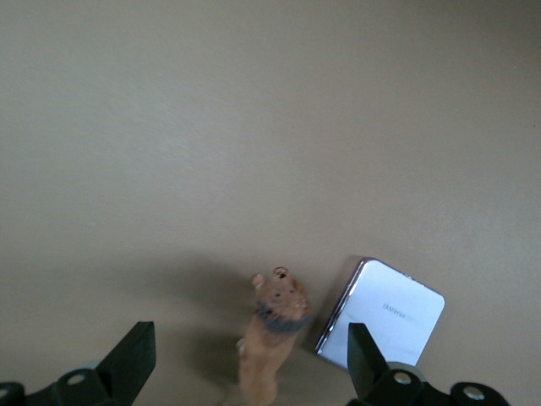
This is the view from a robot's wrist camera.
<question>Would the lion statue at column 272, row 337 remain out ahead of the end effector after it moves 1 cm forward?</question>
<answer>Yes.</answer>
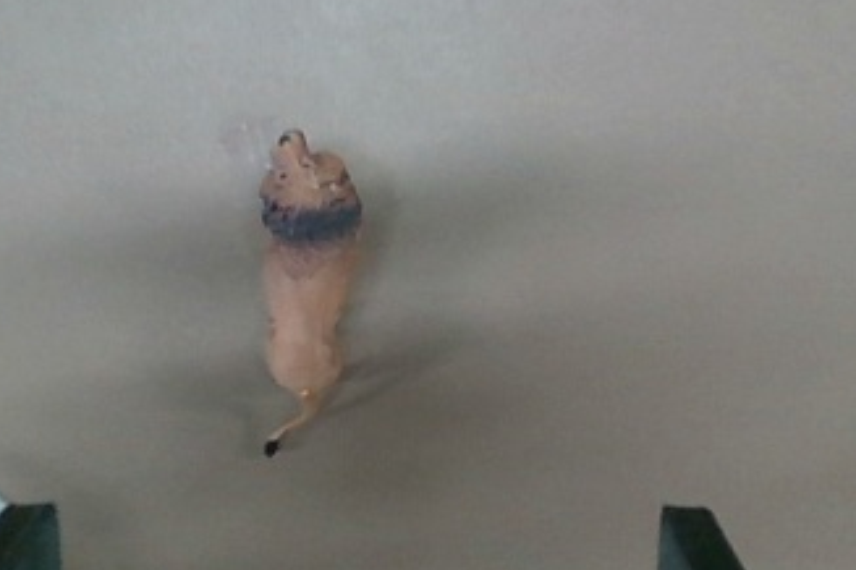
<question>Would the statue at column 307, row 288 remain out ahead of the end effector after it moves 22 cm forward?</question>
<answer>No.</answer>
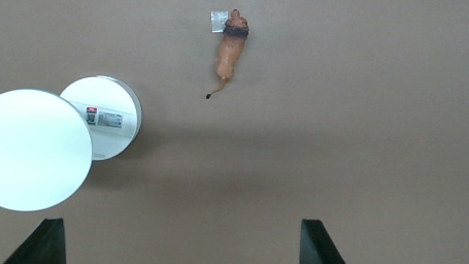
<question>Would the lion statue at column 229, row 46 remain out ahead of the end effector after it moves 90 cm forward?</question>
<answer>No.</answer>
